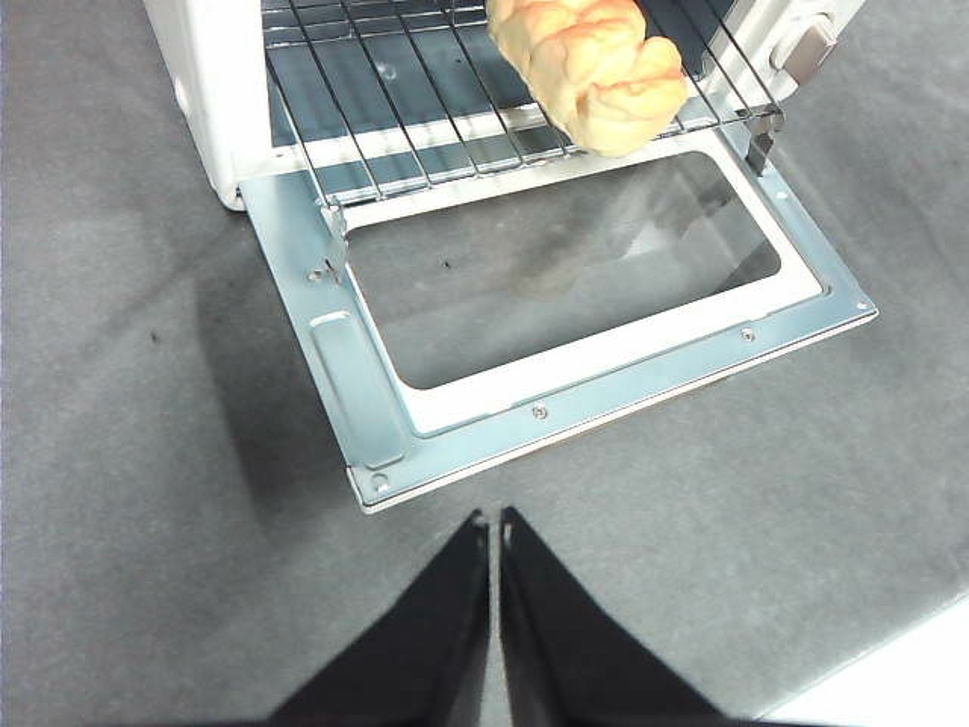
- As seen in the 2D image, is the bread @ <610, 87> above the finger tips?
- yes
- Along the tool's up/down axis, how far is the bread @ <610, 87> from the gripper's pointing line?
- 3.1 in up
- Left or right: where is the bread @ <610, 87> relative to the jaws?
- right
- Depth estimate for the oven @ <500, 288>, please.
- ~14.6 in
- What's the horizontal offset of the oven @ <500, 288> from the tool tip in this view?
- 0.1 in right
